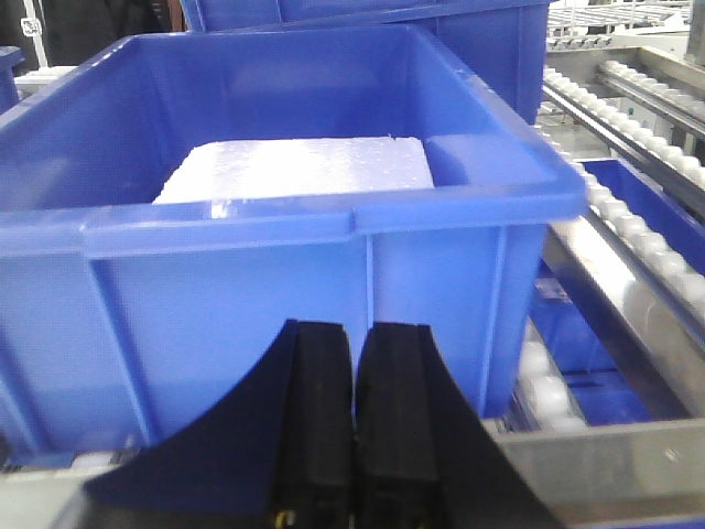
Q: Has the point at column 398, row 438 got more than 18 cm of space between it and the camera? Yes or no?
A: No
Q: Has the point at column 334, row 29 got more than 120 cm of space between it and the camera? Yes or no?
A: No
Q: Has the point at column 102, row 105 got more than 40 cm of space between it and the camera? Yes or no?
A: Yes
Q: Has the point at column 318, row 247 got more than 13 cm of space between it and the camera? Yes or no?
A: Yes
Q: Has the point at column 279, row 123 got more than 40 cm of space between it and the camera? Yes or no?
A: Yes
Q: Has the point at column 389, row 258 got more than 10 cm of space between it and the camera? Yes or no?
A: Yes
